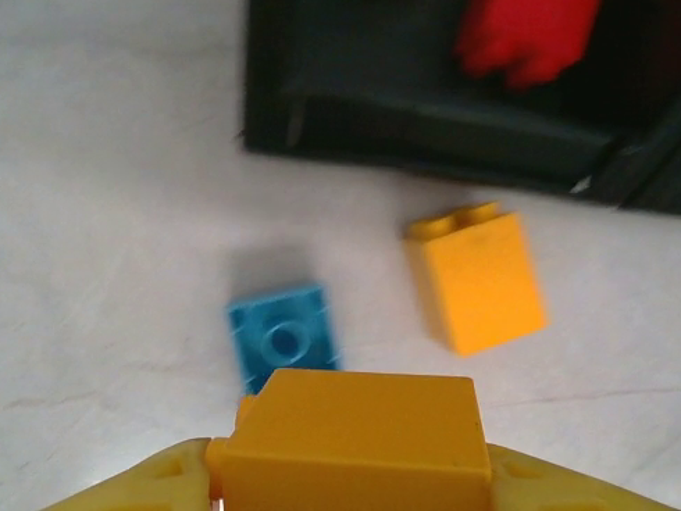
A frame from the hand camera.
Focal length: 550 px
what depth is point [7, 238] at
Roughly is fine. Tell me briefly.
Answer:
I'd say 18 centimeters.
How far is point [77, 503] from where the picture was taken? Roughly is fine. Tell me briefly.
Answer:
Estimated at 7 centimeters.
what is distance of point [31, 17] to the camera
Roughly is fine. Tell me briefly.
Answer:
I'd estimate 18 centimeters.
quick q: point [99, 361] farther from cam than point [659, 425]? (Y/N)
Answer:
N.
